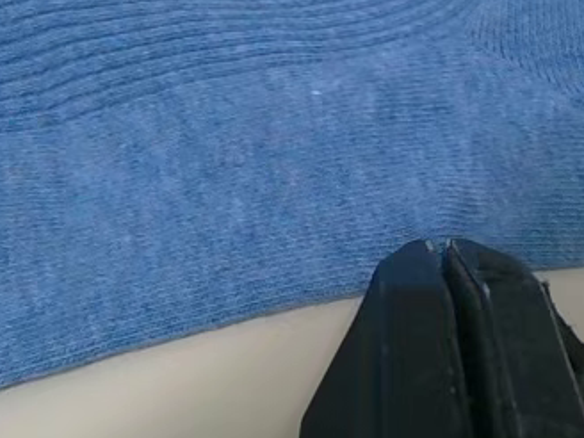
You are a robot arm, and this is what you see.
From the viewpoint of this photo, pixel (447,373) is 2.5 inches away.
From where the picture was taken, pixel (102,305) is about 4.0 inches away.
From the viewpoint of this photo, pixel (442,89) is 4.5 inches away.
Of pixel (328,310) and pixel (373,29), nearest the camera position is pixel (328,310).
As the crow flies, pixel (442,89) to pixel (328,310) is 1.6 inches.
